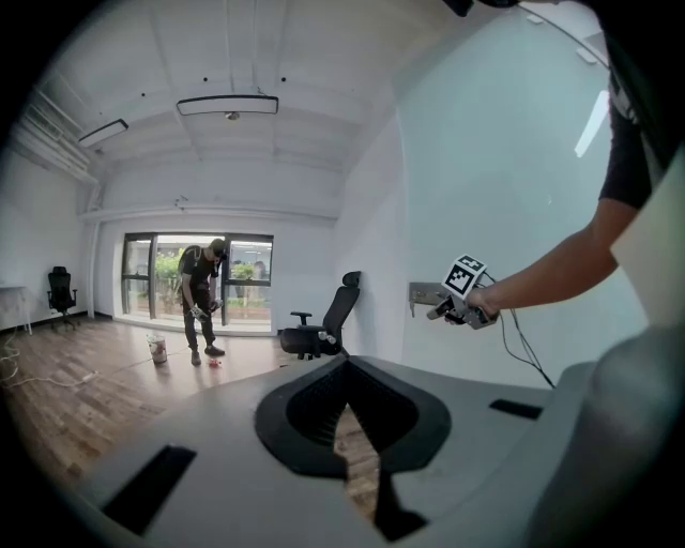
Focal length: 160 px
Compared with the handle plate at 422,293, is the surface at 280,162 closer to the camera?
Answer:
No.
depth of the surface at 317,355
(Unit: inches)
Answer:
Approximately 54.7 inches.
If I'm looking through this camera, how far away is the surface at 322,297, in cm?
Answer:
Approximately 295.6 centimetres.
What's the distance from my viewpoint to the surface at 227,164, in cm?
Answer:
Approximately 225.1 centimetres.
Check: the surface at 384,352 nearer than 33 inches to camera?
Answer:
No.
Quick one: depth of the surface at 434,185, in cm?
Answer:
Approximately 57.7 centimetres.
